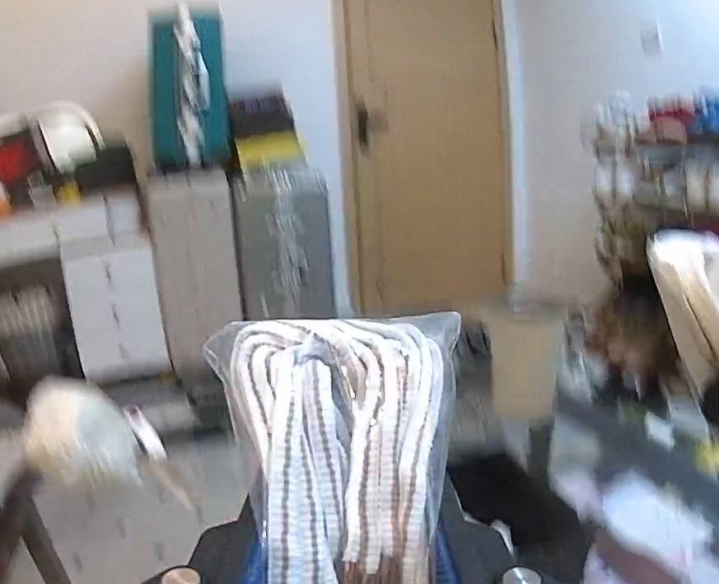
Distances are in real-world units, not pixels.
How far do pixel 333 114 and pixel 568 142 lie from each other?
1.112 metres

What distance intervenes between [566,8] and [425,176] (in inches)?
44.53

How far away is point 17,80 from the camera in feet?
5.653

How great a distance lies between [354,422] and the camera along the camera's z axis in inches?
4.22

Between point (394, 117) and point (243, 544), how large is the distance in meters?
2.420

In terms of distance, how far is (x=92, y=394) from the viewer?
45.4 cm

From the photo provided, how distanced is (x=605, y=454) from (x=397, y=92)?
2.167 meters

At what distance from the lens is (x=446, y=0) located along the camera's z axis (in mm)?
2275

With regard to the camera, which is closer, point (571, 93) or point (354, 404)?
point (354, 404)

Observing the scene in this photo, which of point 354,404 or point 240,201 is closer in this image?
point 354,404

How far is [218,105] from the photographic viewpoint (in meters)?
1.699

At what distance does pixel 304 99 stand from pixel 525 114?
1.166m

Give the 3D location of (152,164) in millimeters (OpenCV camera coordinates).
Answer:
(-745, -481, 1702)

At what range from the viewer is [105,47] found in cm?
183.4

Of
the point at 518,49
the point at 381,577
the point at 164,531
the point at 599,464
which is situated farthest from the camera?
the point at 518,49

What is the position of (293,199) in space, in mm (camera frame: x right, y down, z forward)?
(-231, -329, 1766)

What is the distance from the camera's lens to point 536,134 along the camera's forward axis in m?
2.433

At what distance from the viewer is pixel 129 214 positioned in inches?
64.96

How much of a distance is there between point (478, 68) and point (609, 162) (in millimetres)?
1055

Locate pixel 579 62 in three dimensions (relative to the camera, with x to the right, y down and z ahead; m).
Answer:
(1.011, -1.095, 2.030)

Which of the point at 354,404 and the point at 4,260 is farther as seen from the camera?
the point at 4,260

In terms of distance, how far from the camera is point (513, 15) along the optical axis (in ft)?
7.804

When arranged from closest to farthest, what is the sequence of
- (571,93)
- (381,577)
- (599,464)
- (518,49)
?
(381,577) → (599,464) → (571,93) → (518,49)
